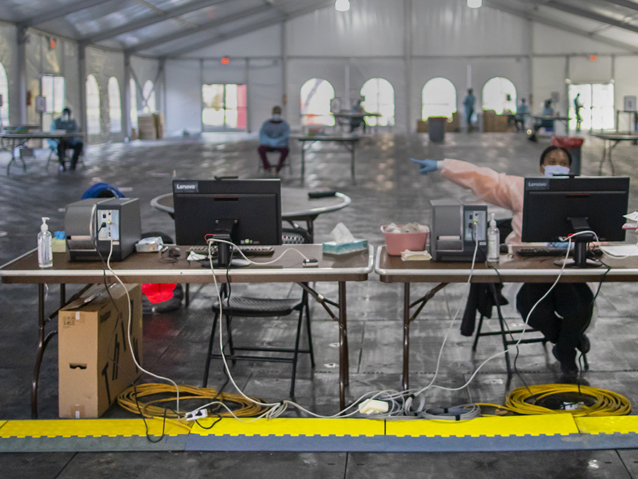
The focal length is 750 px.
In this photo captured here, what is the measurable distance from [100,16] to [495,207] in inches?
697

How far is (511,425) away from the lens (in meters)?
3.50

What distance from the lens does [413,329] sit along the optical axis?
5.01 meters

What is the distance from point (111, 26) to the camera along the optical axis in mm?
21232

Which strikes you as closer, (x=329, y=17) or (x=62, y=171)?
(x=62, y=171)

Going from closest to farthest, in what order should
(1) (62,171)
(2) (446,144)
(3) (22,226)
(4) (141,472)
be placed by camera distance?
(4) (141,472) → (3) (22,226) → (1) (62,171) → (2) (446,144)

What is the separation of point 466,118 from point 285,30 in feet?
24.7

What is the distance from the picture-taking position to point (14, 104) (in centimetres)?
1830

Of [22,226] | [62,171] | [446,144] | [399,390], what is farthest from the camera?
[446,144]

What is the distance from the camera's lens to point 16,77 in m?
18.3

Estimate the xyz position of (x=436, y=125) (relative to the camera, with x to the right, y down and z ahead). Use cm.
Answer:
(345, -333, 2144)

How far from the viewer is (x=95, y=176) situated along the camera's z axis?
1464 centimetres

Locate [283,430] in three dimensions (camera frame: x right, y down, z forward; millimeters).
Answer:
(-144, 856, 3591)

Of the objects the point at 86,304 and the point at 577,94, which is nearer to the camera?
the point at 86,304

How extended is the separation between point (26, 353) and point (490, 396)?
2794mm

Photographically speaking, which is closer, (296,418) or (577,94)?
(296,418)

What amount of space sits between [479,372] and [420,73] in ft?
78.8

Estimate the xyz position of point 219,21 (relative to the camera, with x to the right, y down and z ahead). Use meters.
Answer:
(-3.25, -7.26, 24.80)

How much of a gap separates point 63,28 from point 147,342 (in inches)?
682

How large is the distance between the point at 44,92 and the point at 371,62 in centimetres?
1179

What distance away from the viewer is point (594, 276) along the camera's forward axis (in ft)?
11.2

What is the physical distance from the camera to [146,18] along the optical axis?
21.4 metres

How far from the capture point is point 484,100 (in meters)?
27.0
